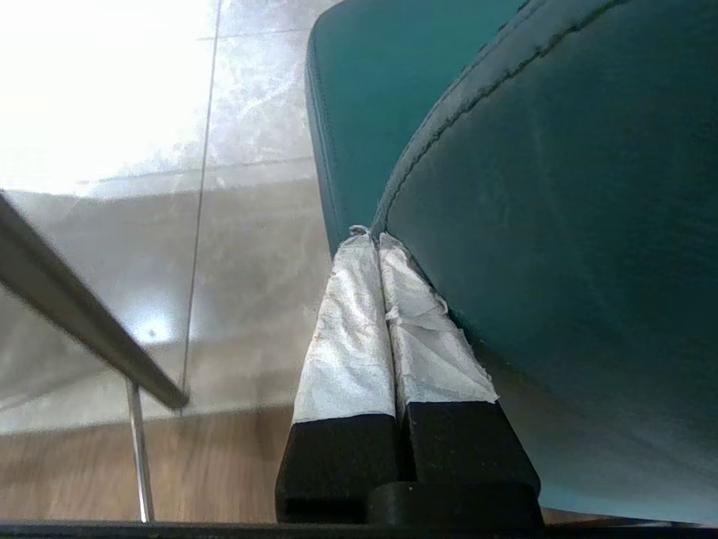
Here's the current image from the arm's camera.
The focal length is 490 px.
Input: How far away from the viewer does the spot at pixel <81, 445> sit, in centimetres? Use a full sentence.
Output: In this image, the depth of the spot at pixel <81, 445> is roughly 75.4 cm.
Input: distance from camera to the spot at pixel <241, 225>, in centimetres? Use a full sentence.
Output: From the viewpoint of this photo, the spot at pixel <241, 225> is 101.7 cm away.
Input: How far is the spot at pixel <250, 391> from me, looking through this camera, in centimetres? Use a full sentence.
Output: Looking through the camera, the spot at pixel <250, 391> is about 81.4 cm away.
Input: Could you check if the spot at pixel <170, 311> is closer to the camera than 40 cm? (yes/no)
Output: no
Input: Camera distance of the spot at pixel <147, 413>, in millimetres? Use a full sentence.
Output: The z-distance from the camera to the spot at pixel <147, 413> is 789 mm.
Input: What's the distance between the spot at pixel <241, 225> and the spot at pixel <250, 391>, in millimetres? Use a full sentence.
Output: The spot at pixel <241, 225> and the spot at pixel <250, 391> sit about 366 mm from each other.
